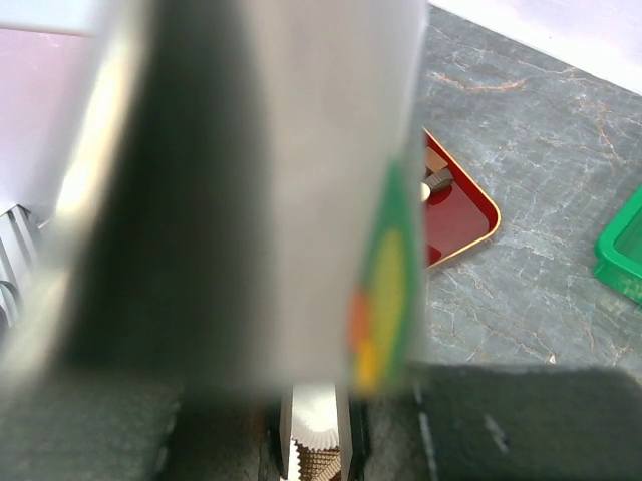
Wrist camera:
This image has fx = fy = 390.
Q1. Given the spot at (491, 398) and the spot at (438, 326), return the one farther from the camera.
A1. The more distant is the spot at (438, 326).

